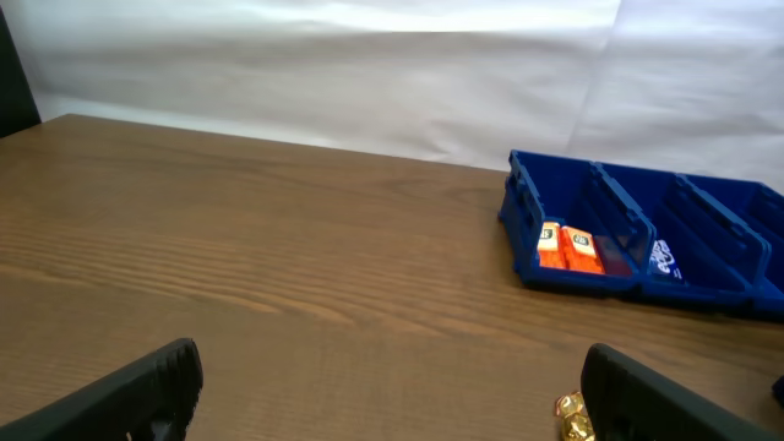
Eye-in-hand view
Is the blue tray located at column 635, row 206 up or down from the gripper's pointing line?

down

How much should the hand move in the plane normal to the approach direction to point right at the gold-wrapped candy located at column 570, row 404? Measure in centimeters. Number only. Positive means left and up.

-11.9, -15.6

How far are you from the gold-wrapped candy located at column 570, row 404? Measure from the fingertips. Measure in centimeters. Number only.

23.1

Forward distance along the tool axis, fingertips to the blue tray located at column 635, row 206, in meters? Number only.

0.282

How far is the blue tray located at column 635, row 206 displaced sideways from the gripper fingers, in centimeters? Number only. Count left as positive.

-21.9

